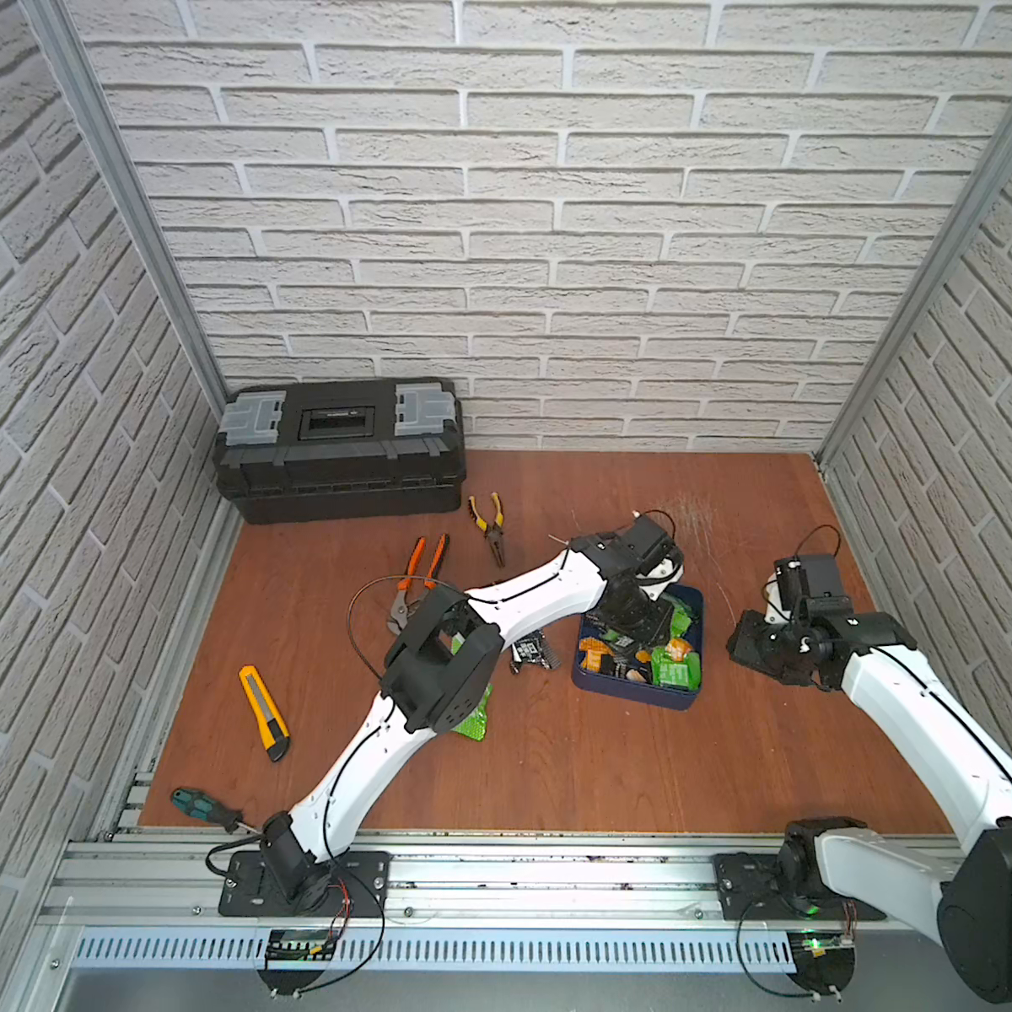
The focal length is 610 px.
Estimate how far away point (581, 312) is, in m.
1.03
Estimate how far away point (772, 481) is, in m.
1.20
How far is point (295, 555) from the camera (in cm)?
107.1
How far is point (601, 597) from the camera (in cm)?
71.4
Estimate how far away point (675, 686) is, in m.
0.89
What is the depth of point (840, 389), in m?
1.15
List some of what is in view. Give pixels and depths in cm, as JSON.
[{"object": "yellow handled pliers", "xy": [483, 524], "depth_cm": 110.8}, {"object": "black plastic toolbox", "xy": [373, 446], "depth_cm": 100.2}]
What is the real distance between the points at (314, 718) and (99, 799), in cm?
29.9
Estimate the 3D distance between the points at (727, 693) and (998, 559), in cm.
40.7
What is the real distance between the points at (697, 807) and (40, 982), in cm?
81.0
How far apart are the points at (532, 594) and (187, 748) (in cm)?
58.3
